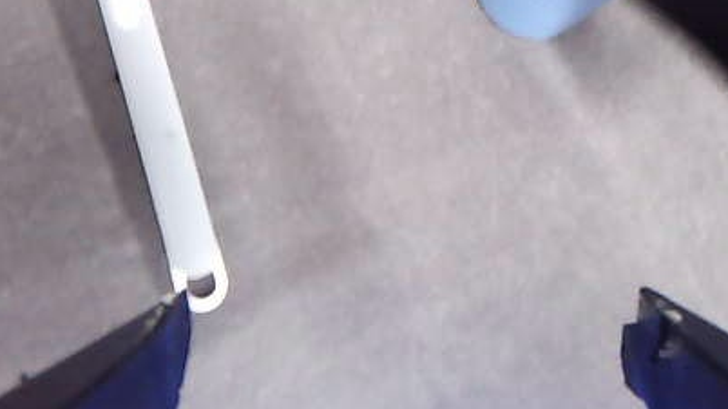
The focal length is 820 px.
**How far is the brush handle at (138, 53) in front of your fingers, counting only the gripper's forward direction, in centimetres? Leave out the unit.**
21.7

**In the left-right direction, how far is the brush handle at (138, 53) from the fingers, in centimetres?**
11.0 to the left

